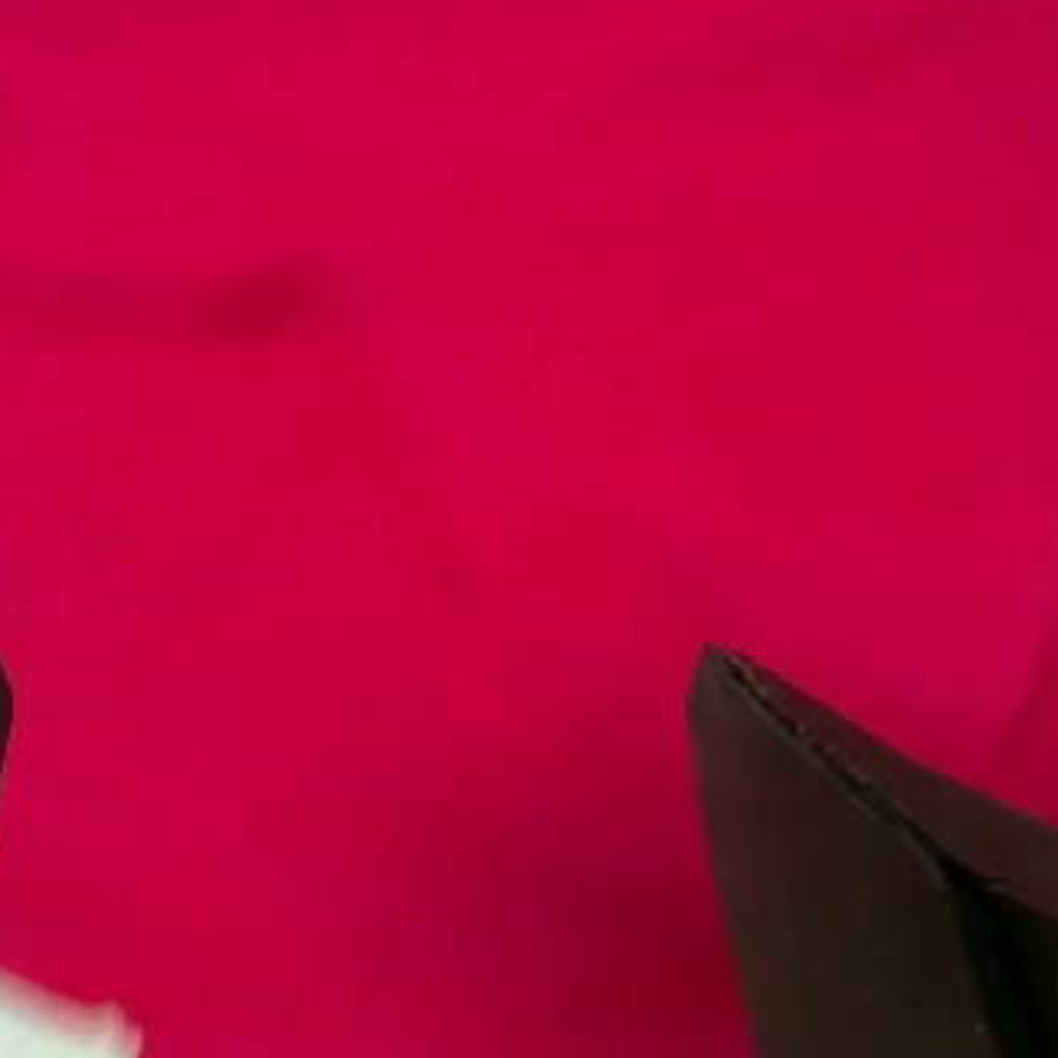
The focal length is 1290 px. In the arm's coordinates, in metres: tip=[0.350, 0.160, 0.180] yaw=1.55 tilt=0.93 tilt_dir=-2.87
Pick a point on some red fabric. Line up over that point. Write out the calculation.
Red fabric: pixel (339, 332)
Where the gripper would land: (624, 592)
Gap right in the picture ≈ -0.073 m
Gap up in the picture ≈ 0.064 m
Picture right, in the arm's axes = (cos(yaw), sin(yaw)) = (cos(1.55), sin(1.55)) = (0.021, 1.000)
Picture up, in the arm's axes = (-sin(yaw), cos(yaw)) = (-1.000, 0.021)
Move = gap right * picture right + gap up * picture up = -0.073 * (0.021, 1.000) + 0.064 * (-1.000, 0.021) = (-0.066, -0.072) m
New position = tip + move = (0.350, 0.160) + (-0.066, -0.072) = (0.284, 0.088) m
Distance to move = sqrt((-0.066)^2 + (-0.072)^2) = 0.098 m
Already lined up (within 0.02 m)? 0.098 >= 0.02, so no
